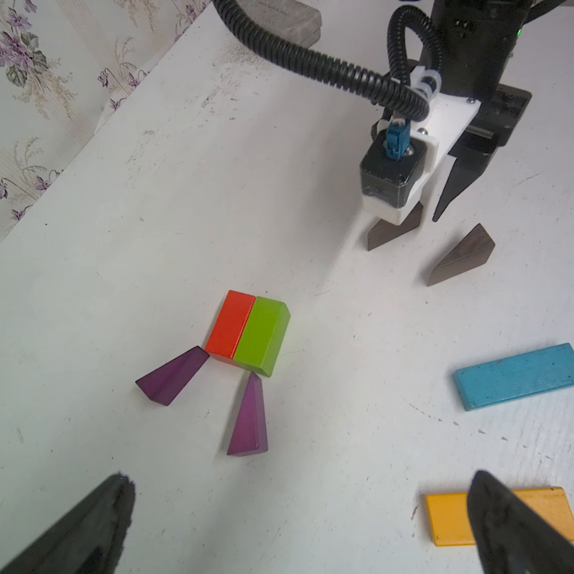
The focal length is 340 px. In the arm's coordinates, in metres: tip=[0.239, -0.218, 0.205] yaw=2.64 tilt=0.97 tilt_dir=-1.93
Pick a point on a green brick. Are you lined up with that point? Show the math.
Green brick: at (263, 334)
Where the gripper would land if it went straight down: (352, 489)
Gap right in the picture: about -0.067 m
Gap up in the picture: about 0.114 m
Picture right, in the arm's axes = (cos(yaw), sin(yaw)) = (cos(2.64), sin(2.64)) = (-0.877, 0.481)
Picture up, in the arm's axes = (-sin(yaw), cos(yaw)) = (-0.481, -0.877)
Move = gap right * picture right + gap up * picture up = -0.067 * (-0.877, 0.481) + 0.114 * (-0.481, -0.877) = (0.004, -0.132) m
Target = tip + move = (0.239, -0.218) + (0.004, -0.132) = (0.243, -0.350) m
Distance to move = sqrt(0.004^2 + (-0.132)^2) = 0.132 m
Lined up (within 0.02 m)? 0.132 >= 0.02, so no
